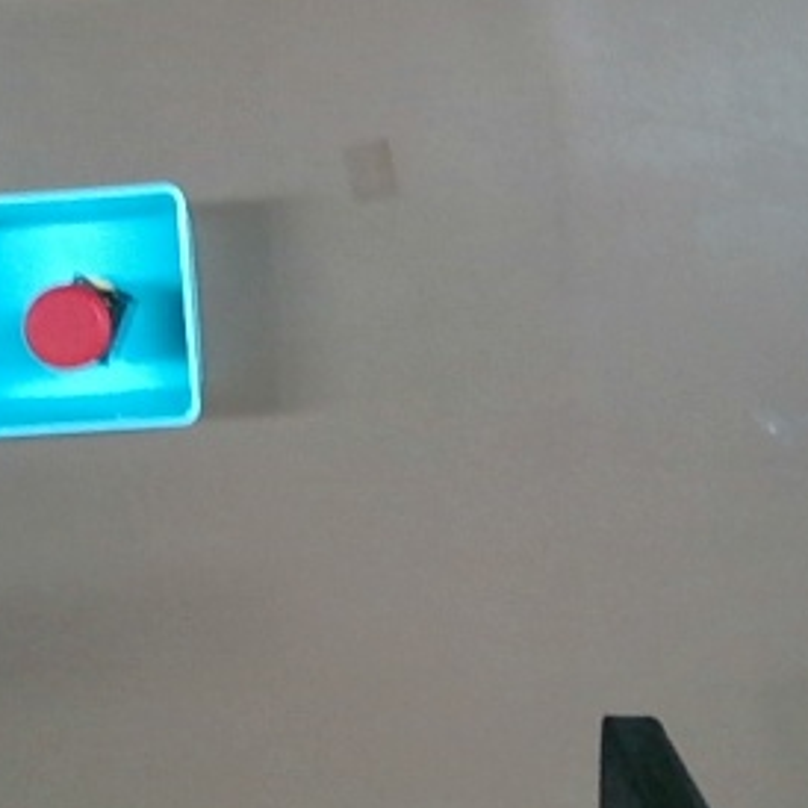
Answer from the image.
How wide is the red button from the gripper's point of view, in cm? 4 centimetres.
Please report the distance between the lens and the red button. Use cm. 51 centimetres.
